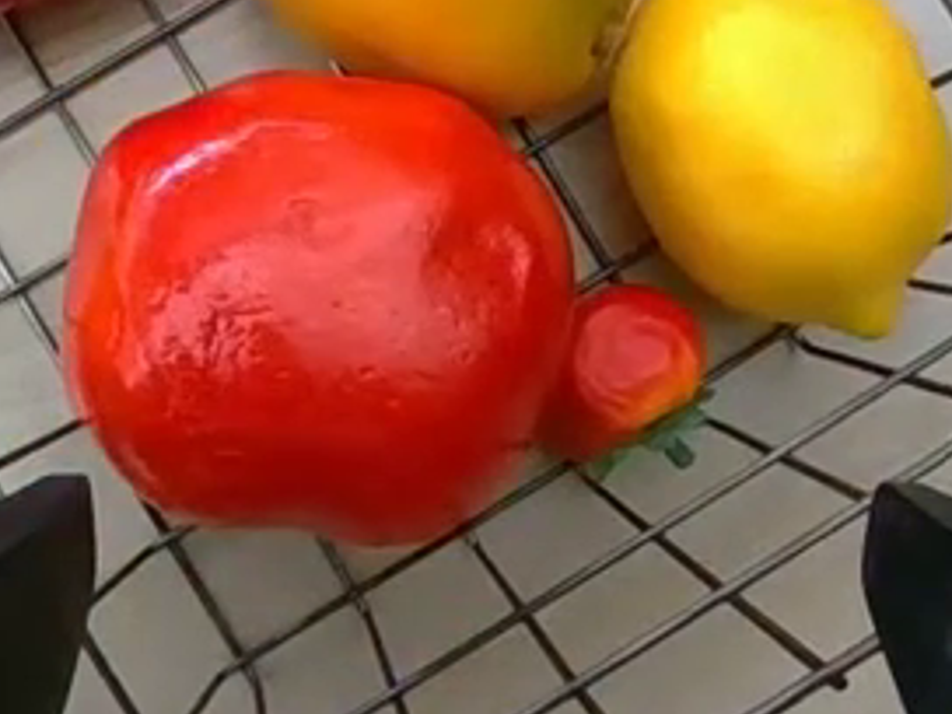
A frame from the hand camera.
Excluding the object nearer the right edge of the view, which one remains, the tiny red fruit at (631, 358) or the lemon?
the tiny red fruit

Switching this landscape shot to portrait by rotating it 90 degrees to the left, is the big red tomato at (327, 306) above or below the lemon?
below

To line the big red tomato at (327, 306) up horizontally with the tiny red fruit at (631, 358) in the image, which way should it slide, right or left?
right

